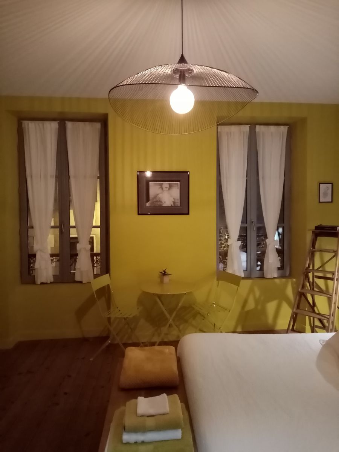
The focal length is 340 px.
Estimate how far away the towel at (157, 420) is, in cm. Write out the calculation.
Edge pixels: (123, 417), (182, 411)
Real size ≈ 27.0 cm
Size in pixels = sqrt((182 - 123)^2 + (417 - 411)^2) = 59 px
Depth = focal length * real size / size in pixels = 340 * 27.0 / 59 = 155.6 cm
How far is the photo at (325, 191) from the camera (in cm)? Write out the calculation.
Edge pixels: (325, 182), (325, 203)
Real size ≈ 25.1 cm
Size in pixels = 203 - 182 = 21 px
Depth = focal length * real size / size in pixels = 340 * 25.1 / 21 = 406.4 cm
